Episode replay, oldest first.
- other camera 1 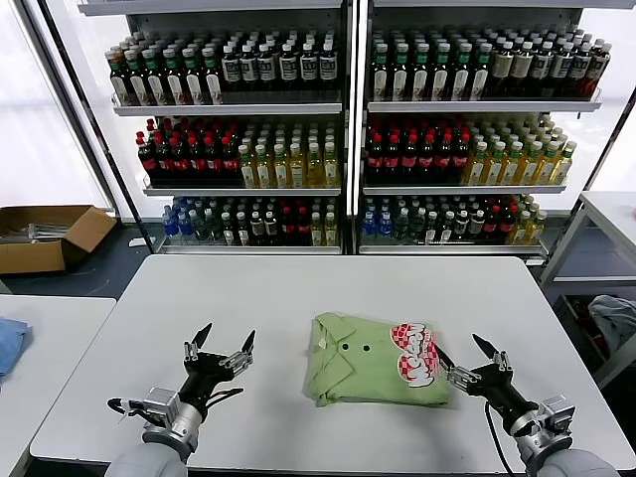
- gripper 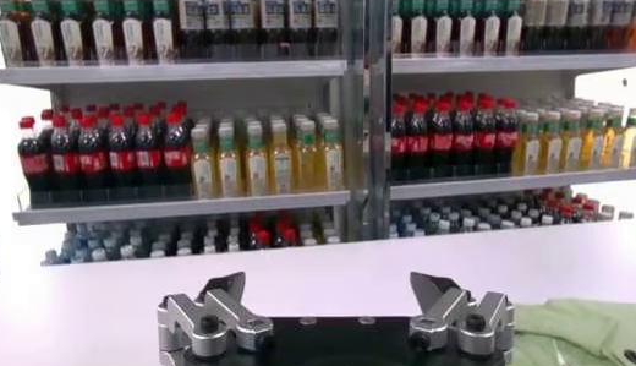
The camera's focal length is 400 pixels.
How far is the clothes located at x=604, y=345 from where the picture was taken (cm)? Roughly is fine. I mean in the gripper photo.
33 centimetres
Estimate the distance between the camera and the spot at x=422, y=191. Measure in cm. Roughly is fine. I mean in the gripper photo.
120 centimetres
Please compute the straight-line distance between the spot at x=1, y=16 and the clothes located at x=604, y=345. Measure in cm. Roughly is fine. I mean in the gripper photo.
129 centimetres
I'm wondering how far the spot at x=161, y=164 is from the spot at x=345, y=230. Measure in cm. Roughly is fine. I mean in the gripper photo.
62 centimetres
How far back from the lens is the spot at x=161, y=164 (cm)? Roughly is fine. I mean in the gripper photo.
107 centimetres
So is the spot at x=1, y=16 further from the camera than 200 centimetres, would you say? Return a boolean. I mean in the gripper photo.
False
